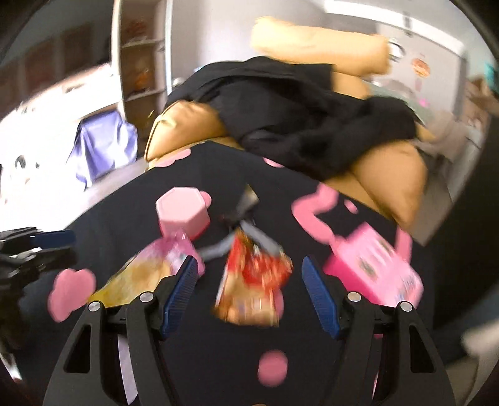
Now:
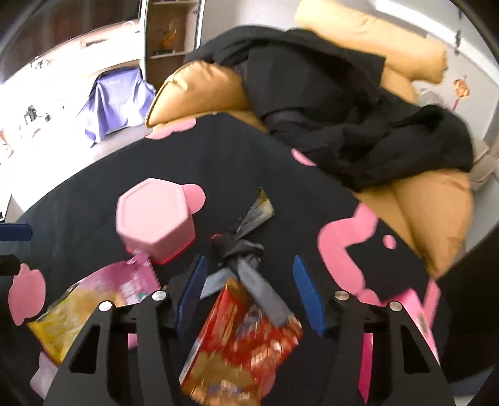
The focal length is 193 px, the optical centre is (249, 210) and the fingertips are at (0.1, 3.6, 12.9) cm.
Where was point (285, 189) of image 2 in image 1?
[263, 184]
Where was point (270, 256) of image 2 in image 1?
[261, 225]
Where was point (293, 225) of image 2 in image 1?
[273, 205]
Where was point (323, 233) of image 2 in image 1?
[295, 205]
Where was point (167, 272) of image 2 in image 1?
[196, 245]
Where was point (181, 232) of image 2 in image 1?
[202, 216]
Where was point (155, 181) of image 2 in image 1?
[179, 188]
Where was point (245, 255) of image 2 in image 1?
[245, 219]
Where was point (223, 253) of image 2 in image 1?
[230, 223]
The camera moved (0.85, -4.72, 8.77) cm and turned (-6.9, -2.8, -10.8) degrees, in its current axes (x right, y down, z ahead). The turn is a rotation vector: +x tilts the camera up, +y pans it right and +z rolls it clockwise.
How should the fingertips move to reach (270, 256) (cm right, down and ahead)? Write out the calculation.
In image 1: (261, 225)
Lens distortion: small
Corrected for the turn = (261, 225) rotated by (6.9, 2.8, 10.8) degrees = (270, 205)
Parallax in y = 205 − 256 = -51 px
Pixels from centre = 205 − 210 = -5 px
Depth = (focal length × move down − pixels from centre × move ahead) ÷ parallax = (193 × (-4.72) − (-5) × 8.77) ÷ (-51) = (-910.96 − (-43.85)) ÷ (-51) = -867.11 ÷ (-51) = 17.0 cm
Right of the camera ≈ 1.9 cm
Down from the camera ≈ 4.2 cm
From the fingertips = (right, down, depth) − fingertips = (1.9, 4.2, 17.0) − (0.1, 3.6, 12.9) = (1.8, 0.6, 4.1) cm
Is that point where the fingertips would close? no
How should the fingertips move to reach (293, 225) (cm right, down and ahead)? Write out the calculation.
In image 1: (273, 205)
Lens distortion: small
Corrected for the turn = (273, 205) rotated by (6.9, 2.8, 10.8) degrees = (286, 187)
Parallax in y = 187 − 225 = -38 px
Pixels from centre = 187 − 210 = -23 px
Depth = (focal length × move down − pixels from centre × move ahead) ÷ parallax = (193 × (-4.72) − (-23) × 8.77) ÷ (-38) = (-910.96 − (-201.71)) ÷ (-38) = -709.25 ÷ (-38) = 18.7 cm
Right of the camera = (x − centre x) × depth ÷ focal length = (293 − 249) × 18.7 ÷ 193 = 4.3 cm
Down from the camera = (y − centre y) × depth ÷ focal length = (225 − 210) × 18.7 ÷ 193 = 1.5 cm
From the fingertips = (right, down, depth) − fingertips = (4.3, 1.5, 18.7) − (0.1, 3.6, 12.9) = (4.2, -2.1, 5.8) cm
Is that point where the fingertips would close? no
